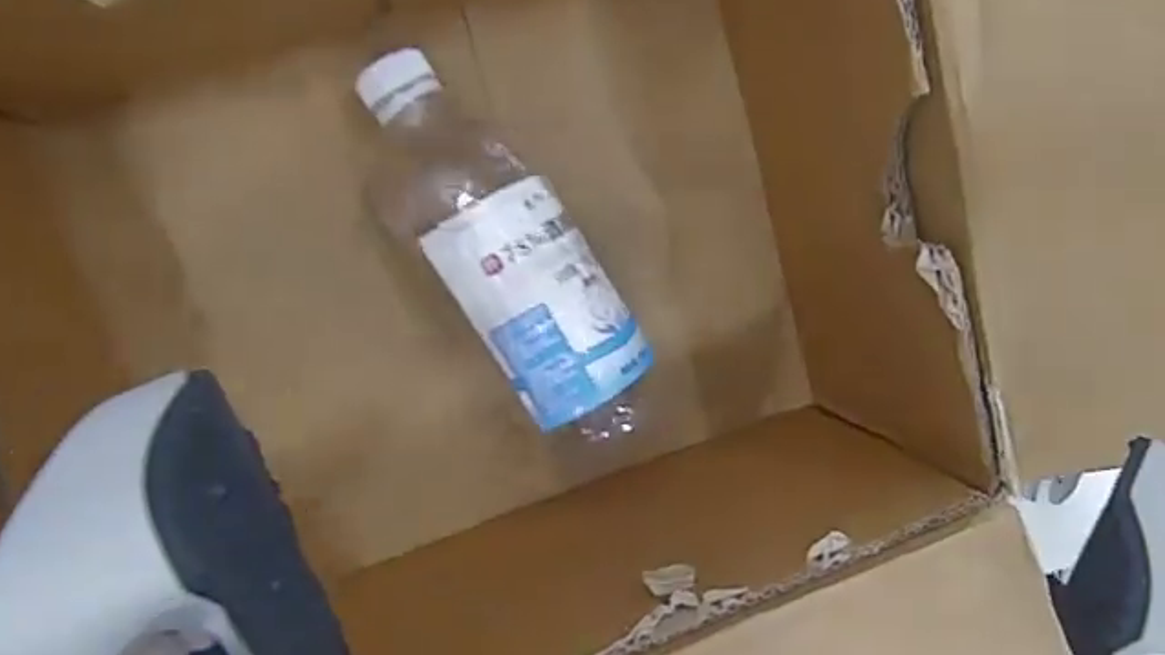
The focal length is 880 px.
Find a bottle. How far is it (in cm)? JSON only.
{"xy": [450, 191], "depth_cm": 33.9}
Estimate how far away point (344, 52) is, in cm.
35.7
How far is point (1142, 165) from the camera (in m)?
0.264
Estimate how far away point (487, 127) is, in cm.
35.8
